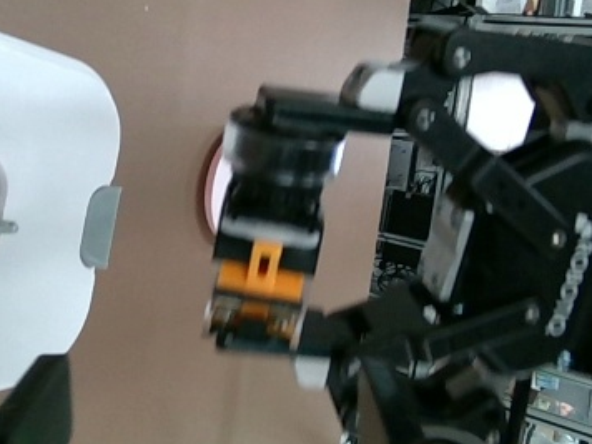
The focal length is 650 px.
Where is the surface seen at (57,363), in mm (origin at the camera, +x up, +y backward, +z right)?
(-32, -148, -55)

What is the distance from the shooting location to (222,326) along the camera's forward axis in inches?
7.78

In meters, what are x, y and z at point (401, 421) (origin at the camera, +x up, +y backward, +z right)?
(-0.038, -0.131, 0.020)

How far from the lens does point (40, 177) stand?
1.416 ft

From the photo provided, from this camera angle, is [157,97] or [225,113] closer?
[157,97]

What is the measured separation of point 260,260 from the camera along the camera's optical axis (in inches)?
7.60

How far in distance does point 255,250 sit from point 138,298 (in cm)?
63.2

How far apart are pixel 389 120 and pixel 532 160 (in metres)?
0.04

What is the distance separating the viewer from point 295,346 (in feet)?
0.66

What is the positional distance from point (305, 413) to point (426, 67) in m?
1.22

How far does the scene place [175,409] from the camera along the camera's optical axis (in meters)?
0.91

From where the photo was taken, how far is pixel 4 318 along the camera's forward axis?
17.03 inches

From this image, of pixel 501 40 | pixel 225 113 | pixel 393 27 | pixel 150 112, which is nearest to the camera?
pixel 501 40

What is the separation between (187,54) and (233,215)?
62.8 cm

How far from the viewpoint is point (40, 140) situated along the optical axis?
0.42m

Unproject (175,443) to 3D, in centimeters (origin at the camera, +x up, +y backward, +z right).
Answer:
(-31.0, -92.9, -17.1)

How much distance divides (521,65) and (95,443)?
0.73m

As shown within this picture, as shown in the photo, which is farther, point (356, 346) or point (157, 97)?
point (157, 97)

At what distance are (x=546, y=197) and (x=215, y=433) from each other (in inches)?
36.20

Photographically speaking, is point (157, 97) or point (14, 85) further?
point (157, 97)

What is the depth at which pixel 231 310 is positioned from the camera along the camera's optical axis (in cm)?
19.6

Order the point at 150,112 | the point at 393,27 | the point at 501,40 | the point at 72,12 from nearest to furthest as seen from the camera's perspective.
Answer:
the point at 501,40
the point at 72,12
the point at 150,112
the point at 393,27

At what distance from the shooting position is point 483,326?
194 mm
